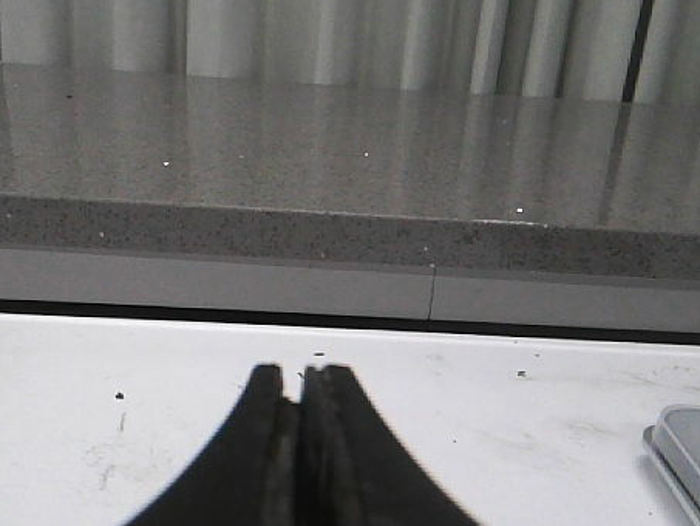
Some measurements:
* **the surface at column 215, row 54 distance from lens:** 44 in
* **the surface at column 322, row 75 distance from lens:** 45 in
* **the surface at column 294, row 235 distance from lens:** 22 in
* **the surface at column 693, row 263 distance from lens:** 23 in
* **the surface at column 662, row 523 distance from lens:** 16 in
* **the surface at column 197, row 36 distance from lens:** 44 in
